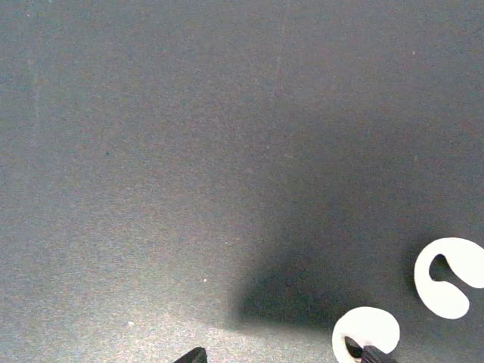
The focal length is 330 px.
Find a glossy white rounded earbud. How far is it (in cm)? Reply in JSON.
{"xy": [369, 325], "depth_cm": 11.8}
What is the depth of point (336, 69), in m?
0.13
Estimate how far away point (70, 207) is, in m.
0.13
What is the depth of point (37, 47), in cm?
13.7
